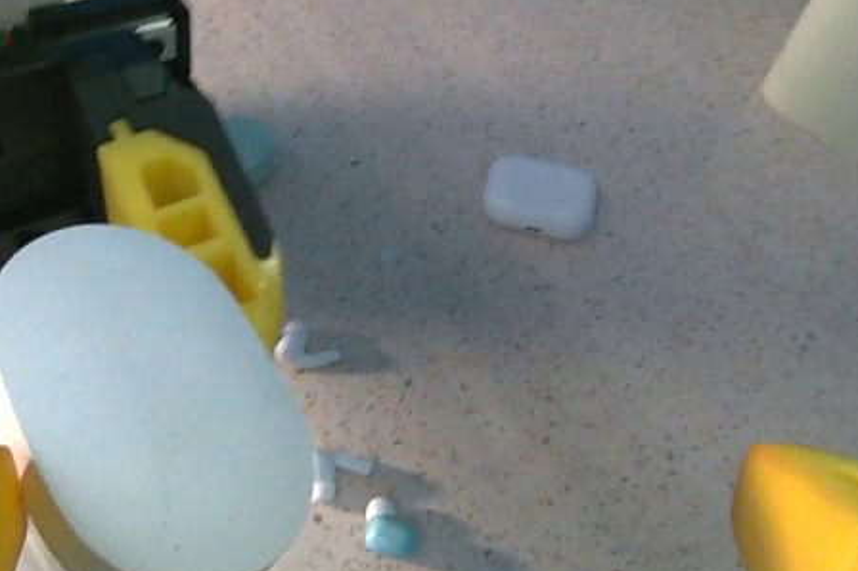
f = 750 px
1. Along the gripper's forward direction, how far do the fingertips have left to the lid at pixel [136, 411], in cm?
The lid at pixel [136, 411] is 0.9 cm ahead.
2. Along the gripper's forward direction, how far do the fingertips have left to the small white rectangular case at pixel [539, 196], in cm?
The small white rectangular case at pixel [539, 196] is 29.6 cm ahead.
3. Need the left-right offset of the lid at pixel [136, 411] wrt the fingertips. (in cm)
Approximately 3.2 cm to the left.
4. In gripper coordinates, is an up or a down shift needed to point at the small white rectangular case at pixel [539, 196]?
In the tool frame, the vertical direction toward the small white rectangular case at pixel [539, 196] is down.
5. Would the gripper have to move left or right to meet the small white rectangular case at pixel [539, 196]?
It's right for the small white rectangular case at pixel [539, 196].
